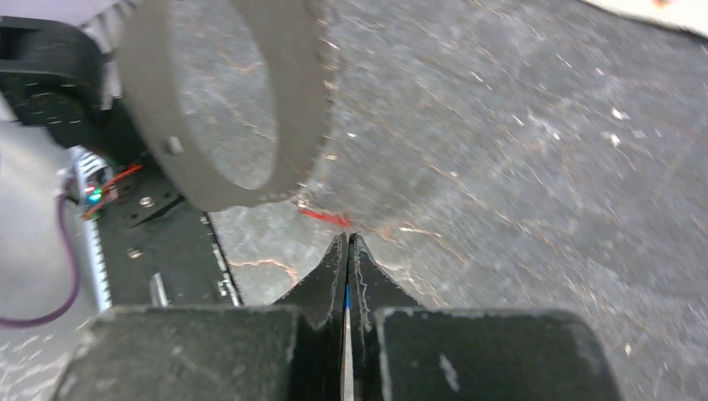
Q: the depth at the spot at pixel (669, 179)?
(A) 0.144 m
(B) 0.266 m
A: B
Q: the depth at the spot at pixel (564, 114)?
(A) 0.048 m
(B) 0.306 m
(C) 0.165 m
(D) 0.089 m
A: B
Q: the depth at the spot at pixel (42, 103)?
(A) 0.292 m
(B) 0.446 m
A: A
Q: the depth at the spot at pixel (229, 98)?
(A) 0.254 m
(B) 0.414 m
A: B
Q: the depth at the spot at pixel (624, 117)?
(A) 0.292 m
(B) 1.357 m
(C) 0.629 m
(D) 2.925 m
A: A
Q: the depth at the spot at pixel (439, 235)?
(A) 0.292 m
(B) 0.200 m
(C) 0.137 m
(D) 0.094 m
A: A
